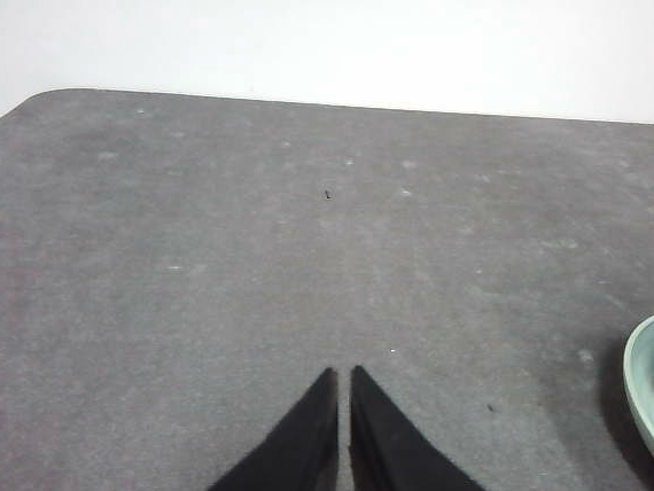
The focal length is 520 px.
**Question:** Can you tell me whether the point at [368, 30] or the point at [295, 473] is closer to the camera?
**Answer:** the point at [295, 473]

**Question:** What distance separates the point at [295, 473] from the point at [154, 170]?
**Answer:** 45.6 centimetres

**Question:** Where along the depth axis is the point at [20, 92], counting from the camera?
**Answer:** 67.5 centimetres

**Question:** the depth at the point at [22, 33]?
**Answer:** 63.9 centimetres

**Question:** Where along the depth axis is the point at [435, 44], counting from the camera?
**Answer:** 67.9 centimetres

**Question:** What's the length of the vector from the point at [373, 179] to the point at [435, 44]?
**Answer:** 27.2 centimetres

